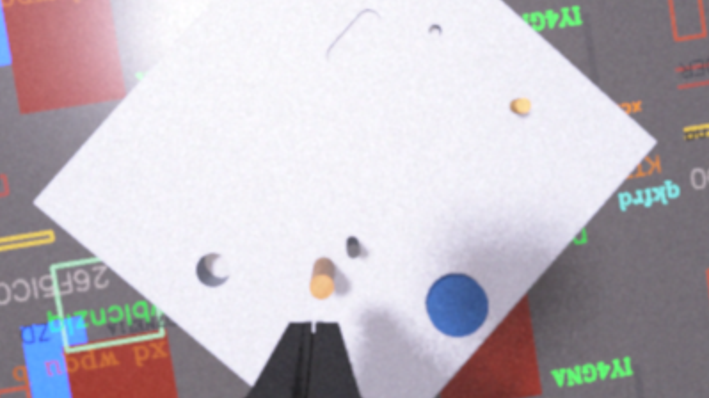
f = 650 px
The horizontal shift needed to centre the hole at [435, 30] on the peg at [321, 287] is 4 inches.
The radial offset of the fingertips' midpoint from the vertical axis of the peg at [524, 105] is 4 inches.
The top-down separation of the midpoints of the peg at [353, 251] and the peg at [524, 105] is 3 inches.
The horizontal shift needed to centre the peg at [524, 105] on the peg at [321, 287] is 4 inches.
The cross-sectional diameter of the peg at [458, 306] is 1 inch.
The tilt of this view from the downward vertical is 6 deg.
